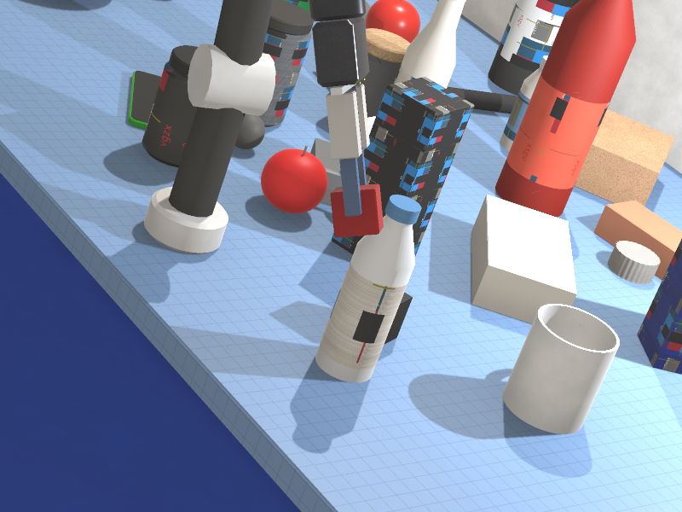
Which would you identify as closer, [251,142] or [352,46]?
[352,46]

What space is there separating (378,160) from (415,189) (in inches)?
1.91

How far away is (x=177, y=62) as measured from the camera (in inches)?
72.48

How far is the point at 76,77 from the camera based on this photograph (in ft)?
6.61

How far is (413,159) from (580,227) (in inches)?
15.88

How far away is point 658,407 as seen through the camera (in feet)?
5.78

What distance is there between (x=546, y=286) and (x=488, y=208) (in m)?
0.16

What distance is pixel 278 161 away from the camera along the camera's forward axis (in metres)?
1.85

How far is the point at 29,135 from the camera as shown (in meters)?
1.84

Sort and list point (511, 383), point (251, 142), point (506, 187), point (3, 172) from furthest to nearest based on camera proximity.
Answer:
point (506, 187)
point (251, 142)
point (3, 172)
point (511, 383)

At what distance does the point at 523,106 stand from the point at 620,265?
1.012 feet

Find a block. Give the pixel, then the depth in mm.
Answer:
[360,222], 1399 mm

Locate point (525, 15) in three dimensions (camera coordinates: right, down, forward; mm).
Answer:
(255, -331, 2414)

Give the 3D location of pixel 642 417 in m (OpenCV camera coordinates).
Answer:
(0.299, 0.160, 1.732)

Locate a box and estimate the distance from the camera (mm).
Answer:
(624, 160), 2188 mm

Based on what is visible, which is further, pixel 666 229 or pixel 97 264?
pixel 666 229

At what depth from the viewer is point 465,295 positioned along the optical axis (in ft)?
6.05

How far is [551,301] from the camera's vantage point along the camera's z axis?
1.82 m

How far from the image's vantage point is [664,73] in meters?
2.40
